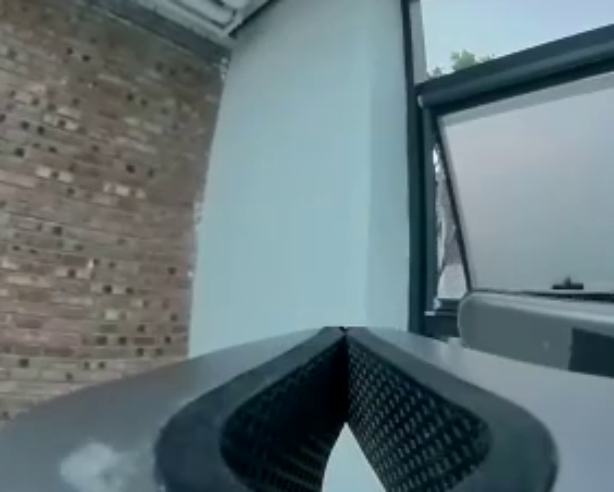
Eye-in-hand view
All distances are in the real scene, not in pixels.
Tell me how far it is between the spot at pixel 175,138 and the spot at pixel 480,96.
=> 1.49 meters
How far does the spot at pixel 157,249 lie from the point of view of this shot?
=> 1.62 meters
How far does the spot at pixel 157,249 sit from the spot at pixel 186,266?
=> 0.18 meters
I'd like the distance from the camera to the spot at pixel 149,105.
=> 1.54 meters
